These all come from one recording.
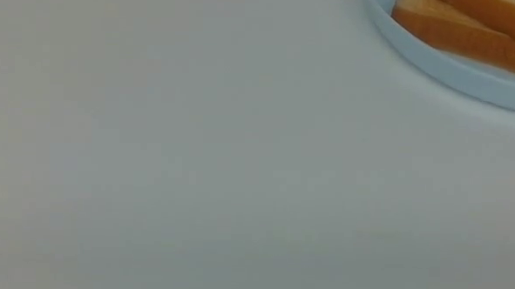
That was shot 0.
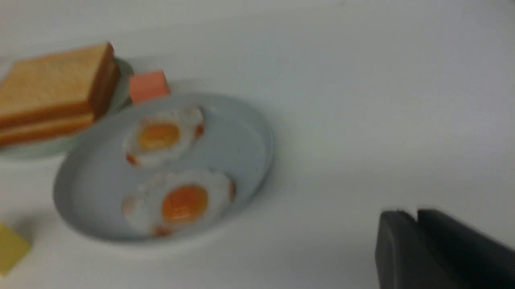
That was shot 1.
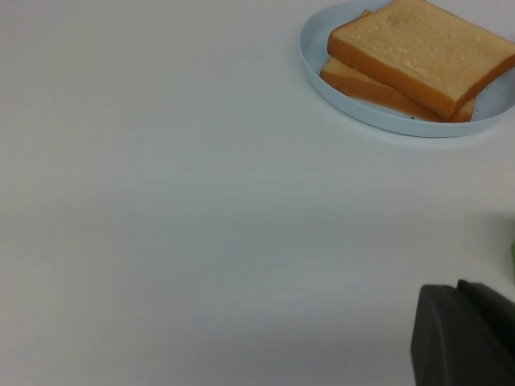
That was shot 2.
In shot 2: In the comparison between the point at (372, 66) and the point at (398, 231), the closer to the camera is the point at (398, 231).
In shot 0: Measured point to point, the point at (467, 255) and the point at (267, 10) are 176 mm apart.
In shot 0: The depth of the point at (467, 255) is 287 mm.
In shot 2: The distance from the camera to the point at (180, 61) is 401 mm.
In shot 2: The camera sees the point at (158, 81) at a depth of 378 mm.
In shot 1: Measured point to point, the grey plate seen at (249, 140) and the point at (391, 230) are 245 mm apart.
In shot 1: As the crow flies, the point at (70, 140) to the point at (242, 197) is 199 mm.
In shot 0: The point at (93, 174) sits 309 mm from the camera.
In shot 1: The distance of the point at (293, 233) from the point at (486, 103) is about 215 mm.
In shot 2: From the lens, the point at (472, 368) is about 84 mm away.
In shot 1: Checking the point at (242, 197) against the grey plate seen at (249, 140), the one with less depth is the point at (242, 197).
